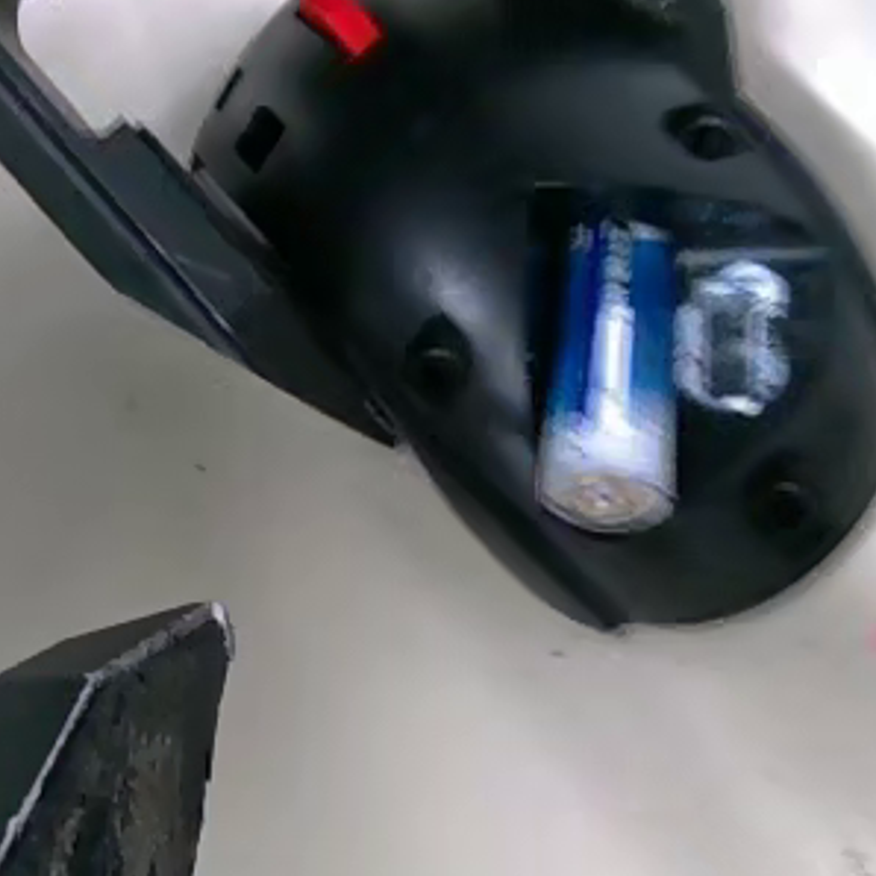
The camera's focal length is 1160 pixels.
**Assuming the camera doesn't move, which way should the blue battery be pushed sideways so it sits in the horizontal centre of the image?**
left

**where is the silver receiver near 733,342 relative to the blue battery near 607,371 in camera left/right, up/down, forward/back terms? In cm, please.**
right: 1.5, up: 0.4, forward: 0.2

